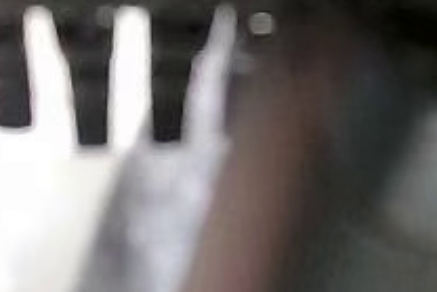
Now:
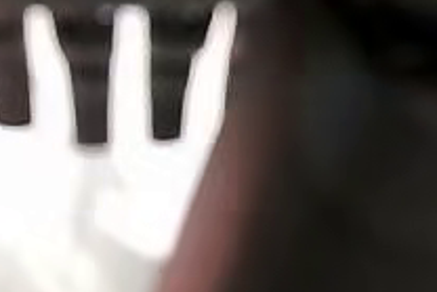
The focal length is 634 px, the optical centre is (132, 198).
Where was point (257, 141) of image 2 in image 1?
on the gripper
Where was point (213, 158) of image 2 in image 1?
on the gripper
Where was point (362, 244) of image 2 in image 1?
on the gripper
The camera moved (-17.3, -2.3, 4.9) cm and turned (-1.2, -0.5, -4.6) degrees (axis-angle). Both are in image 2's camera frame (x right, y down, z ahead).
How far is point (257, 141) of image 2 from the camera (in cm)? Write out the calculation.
In image 1: it moves with the camera, so can't triangulate
Depth ≈ 7.0 cm
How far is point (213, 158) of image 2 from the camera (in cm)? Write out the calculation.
In image 1: it moves with the camera, so can't triangulate
Depth ≈ 8.2 cm
